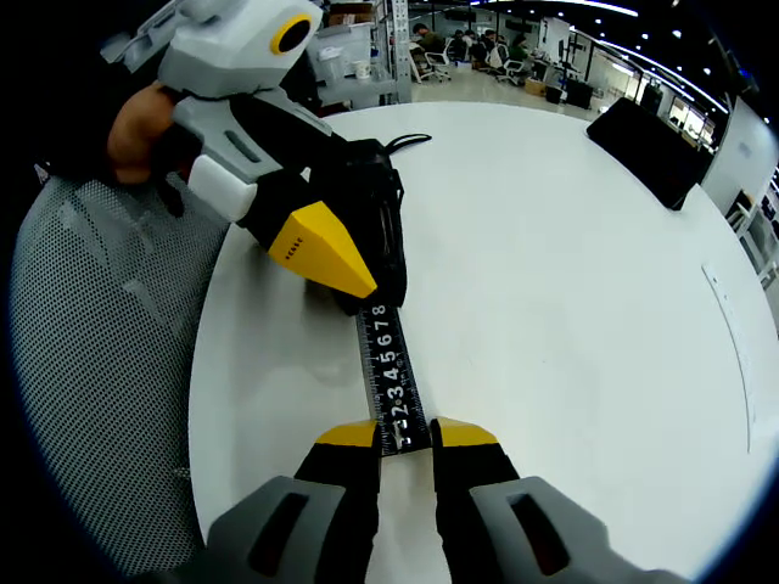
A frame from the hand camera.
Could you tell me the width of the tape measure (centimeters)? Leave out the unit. 2.3
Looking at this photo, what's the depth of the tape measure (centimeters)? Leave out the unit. 11.7
